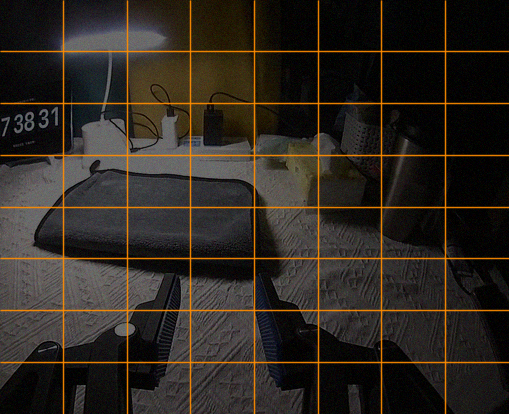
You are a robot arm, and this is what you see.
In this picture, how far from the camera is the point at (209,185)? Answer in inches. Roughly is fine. 17
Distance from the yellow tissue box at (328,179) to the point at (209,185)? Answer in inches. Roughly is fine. 7
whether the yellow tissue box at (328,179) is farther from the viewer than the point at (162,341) Yes.
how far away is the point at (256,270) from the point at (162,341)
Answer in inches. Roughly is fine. 9
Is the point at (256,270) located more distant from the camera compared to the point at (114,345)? Yes.
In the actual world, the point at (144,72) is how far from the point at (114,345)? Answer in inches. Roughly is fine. 22
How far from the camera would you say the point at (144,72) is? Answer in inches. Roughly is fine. 19
